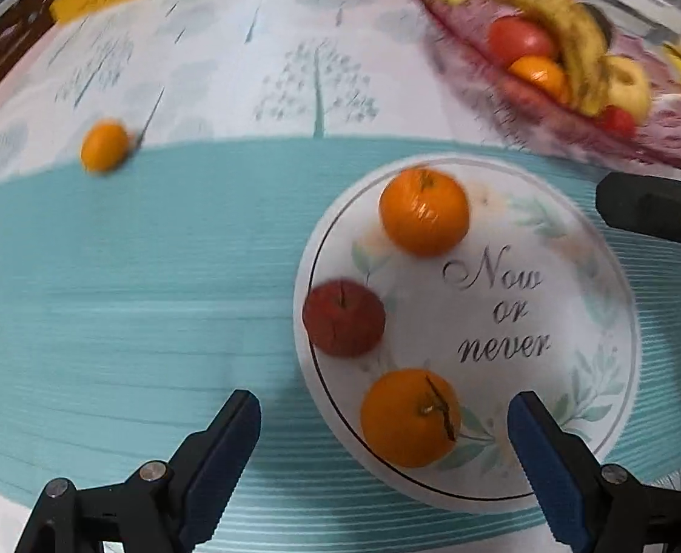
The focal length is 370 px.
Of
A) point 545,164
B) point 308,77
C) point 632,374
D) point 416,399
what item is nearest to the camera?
point 416,399

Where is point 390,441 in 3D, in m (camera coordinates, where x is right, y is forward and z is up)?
(0.017, 0.122, -0.058)

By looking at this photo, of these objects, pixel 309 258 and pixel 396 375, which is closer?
pixel 396 375

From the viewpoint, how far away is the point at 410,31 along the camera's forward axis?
0.30 metres

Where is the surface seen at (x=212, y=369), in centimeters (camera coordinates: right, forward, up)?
(-6.0, 16.1, -4.2)

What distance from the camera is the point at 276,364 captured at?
163mm

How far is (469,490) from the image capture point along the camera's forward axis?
13.9 centimetres

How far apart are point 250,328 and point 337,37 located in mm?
264

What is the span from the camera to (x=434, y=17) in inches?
7.23

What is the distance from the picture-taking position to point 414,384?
12.9 centimetres

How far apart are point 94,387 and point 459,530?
0.19m

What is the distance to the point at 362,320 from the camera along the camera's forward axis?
146 mm

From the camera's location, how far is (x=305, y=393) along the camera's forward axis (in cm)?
15.8

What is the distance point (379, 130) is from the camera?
0.23 metres

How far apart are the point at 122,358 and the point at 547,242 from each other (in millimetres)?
243

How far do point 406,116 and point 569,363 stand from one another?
0.614ft

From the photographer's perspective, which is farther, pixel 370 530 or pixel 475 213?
pixel 475 213

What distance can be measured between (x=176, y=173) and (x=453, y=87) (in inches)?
8.32

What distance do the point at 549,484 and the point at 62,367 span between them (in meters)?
0.22

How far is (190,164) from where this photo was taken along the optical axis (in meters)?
0.21

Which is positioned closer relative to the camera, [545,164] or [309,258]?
[309,258]

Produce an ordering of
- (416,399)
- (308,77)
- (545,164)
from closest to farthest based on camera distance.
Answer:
1. (416,399)
2. (545,164)
3. (308,77)

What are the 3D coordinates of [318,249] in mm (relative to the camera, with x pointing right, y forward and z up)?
(-11, 189, 14)
